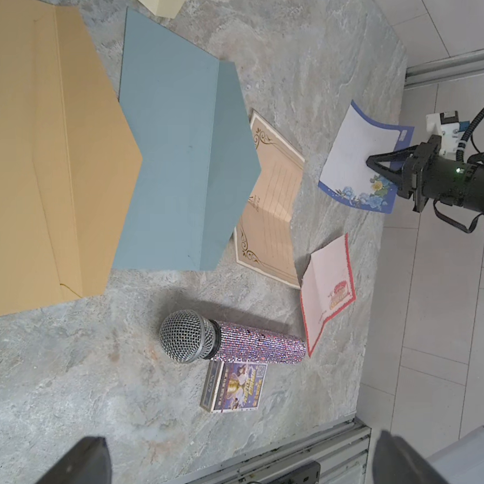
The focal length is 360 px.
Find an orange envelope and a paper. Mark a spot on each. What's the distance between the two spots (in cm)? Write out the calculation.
Orange envelope: at (11, 149), depth ≈ 26.7 cm
Paper: at (264, 244), depth ≈ 45.0 cm
Offset in the image plane ≈ 20.7 cm
Depth offset = 45.0 - 26.7 = 18.3 cm
Total distance = √(offset in the image plane² + depth offset²) = √(20.7² + 18.3²) = 27.6 cm
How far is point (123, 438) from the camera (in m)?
0.358
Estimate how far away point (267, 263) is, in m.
0.442
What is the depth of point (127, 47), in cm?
32.2
